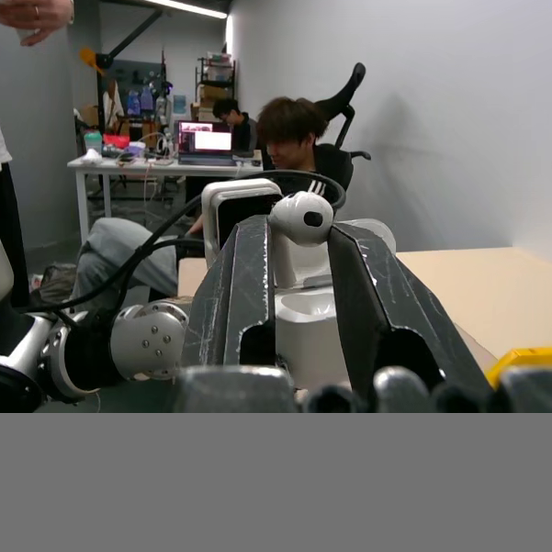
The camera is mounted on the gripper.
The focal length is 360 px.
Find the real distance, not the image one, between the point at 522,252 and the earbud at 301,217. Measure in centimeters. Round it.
Around 93cm.

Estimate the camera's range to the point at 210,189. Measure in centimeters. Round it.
Around 19cm.

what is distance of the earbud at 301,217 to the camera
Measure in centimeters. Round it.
Around 10cm.

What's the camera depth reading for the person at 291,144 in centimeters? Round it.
Around 117cm.

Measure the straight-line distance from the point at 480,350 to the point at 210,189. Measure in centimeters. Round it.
Around 45cm.

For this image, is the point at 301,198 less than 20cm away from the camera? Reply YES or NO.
YES.

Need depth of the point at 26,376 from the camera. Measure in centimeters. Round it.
Around 25cm.

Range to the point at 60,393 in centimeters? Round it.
Around 27cm.

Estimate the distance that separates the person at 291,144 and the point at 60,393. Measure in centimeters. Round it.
Around 98cm.

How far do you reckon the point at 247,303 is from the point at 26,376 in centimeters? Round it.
Around 27cm.

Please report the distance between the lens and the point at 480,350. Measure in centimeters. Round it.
Around 46cm.

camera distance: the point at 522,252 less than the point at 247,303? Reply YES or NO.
NO.

